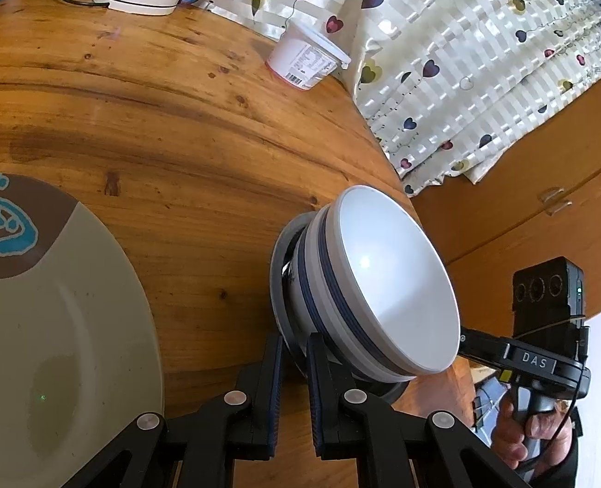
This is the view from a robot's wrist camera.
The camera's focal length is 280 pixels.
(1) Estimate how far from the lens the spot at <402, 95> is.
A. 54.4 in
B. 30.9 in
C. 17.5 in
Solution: B.
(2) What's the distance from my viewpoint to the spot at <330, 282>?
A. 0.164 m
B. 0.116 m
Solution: B.
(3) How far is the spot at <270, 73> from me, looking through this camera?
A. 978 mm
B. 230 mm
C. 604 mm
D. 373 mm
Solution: D.
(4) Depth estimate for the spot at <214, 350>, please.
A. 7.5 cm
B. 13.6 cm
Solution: B.
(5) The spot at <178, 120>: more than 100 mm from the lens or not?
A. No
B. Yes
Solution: B.
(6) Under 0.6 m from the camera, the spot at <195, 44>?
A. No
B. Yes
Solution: B.
